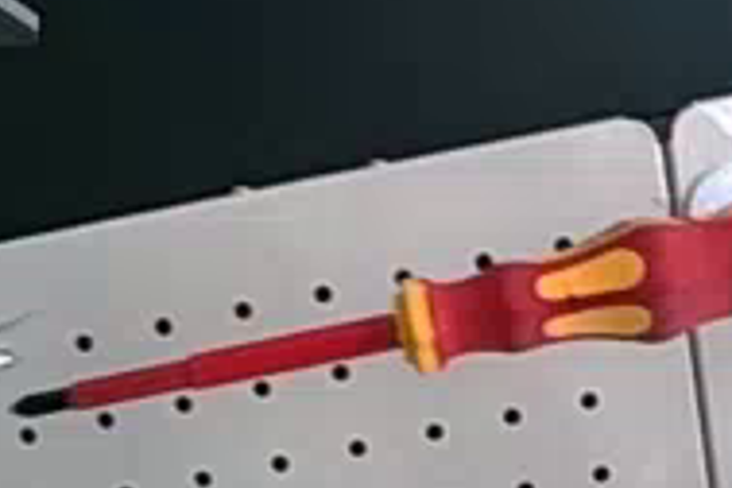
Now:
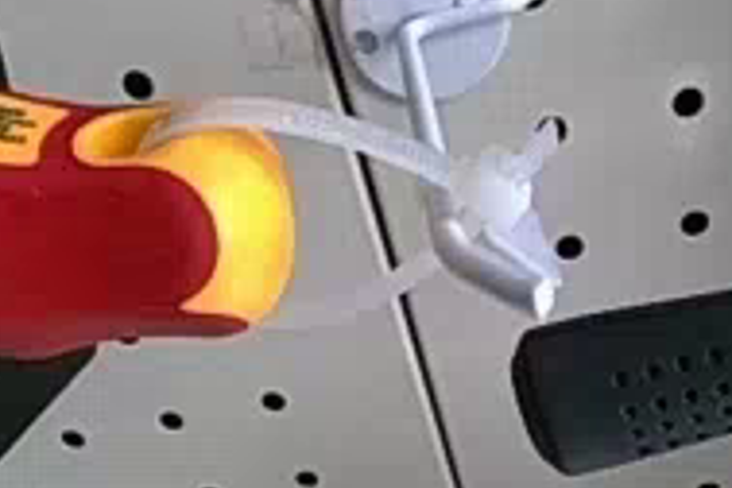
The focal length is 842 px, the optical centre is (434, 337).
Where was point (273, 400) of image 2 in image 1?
[599, 472]
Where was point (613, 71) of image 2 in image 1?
out of view
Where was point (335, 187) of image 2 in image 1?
hidden
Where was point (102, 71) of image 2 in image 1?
[543, 236]
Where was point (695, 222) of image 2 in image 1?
out of view
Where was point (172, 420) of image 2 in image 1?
out of view
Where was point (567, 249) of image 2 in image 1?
out of view
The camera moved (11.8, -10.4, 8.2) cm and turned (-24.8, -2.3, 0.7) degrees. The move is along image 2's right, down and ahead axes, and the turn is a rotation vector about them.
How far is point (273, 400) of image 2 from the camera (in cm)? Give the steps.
Match in image 1: (599, 472)
Lens distortion: small
Corrected for the turn = (599, 472) rotated by (24.8, 2.3, -0.7) degrees = (639, 98)
Shift in x = 639 - 273 = 366 px
Pixels from centre = 639 - 434 = 205 px
Depth = (focal length · move right - pixels from centre · move ahead) / shift = (842 · 11.8 - 205 · 8.2) / 366 = (9935.6 - 1681) / 366 = 8254.6 / 366 = 22.6 cm
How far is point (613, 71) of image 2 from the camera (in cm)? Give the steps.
Match in image 1: out of view, so can't triangulate
Depth ≈ 17.3 cm
